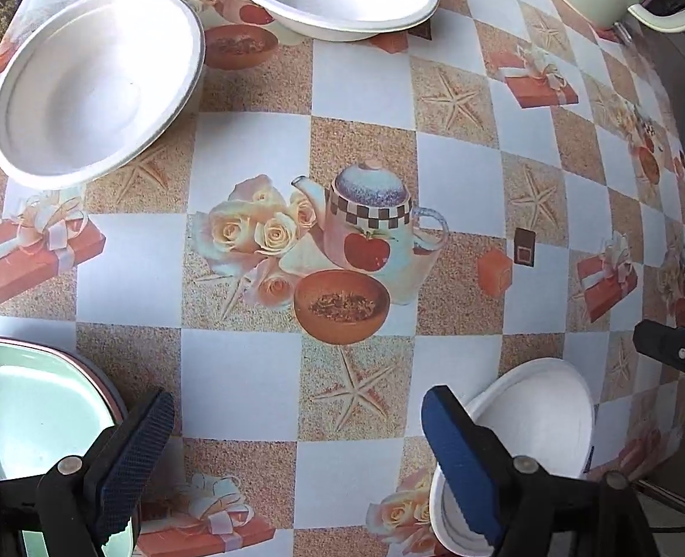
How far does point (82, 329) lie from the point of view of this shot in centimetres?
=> 16.4 centimetres
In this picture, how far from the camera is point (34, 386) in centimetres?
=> 14.4 centimetres
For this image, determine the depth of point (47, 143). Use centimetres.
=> 15.5 centimetres
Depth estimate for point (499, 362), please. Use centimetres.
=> 21.9 centimetres
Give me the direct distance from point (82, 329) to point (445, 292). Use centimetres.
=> 21.4 centimetres
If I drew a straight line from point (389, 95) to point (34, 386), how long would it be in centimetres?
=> 28.0 centimetres
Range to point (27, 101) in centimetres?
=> 12.8 centimetres
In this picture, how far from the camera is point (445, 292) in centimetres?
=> 21.1 centimetres
